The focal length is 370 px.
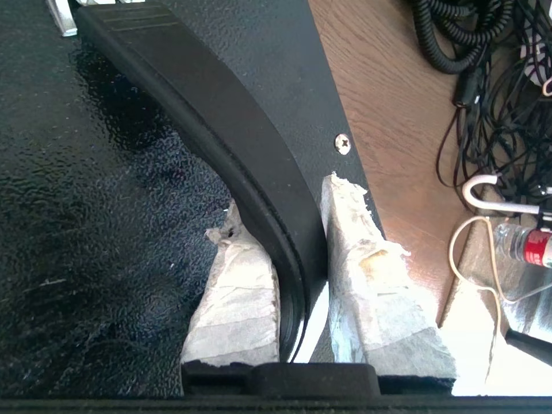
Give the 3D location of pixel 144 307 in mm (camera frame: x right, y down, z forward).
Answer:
(-83, 63, 227)

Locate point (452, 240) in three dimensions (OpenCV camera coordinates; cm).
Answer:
(30.1, 5.7, 63.6)

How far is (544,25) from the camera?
59.4 centimetres

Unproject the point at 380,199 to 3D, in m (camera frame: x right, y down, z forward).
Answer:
(0.153, -0.011, 0.546)

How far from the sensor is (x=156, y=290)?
0.229 metres

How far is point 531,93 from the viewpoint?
65.1 centimetres

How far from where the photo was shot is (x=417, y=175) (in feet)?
1.889

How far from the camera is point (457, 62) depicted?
1.839 ft

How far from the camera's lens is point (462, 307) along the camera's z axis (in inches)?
26.40

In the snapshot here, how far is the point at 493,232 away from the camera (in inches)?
26.41

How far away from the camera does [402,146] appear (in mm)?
552

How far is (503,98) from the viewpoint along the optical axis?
629 millimetres
